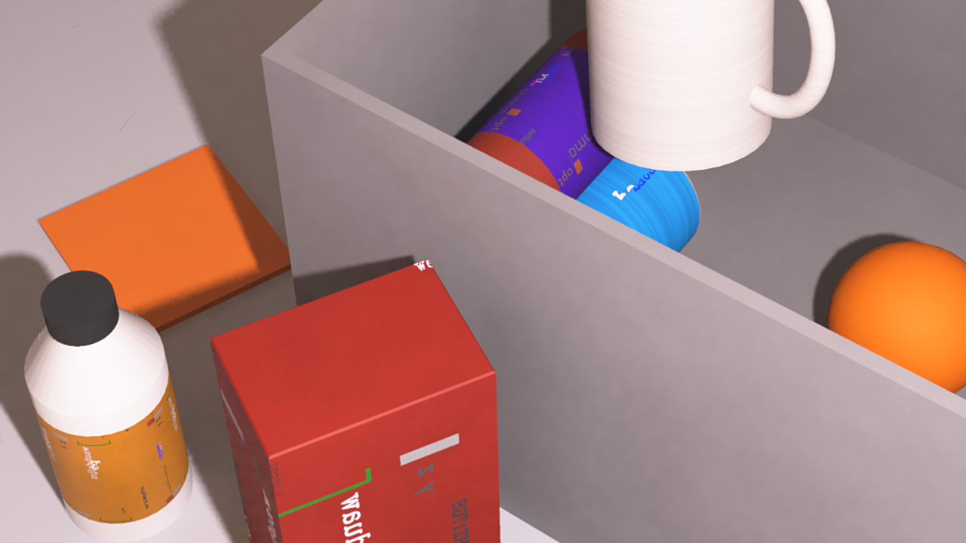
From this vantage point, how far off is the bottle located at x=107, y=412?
84.1 cm.

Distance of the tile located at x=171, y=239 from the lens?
102.4 cm.

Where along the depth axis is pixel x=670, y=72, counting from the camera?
83.3 cm.

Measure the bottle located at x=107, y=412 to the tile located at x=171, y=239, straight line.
19.8 cm.

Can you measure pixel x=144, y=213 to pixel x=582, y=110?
25.6 cm.

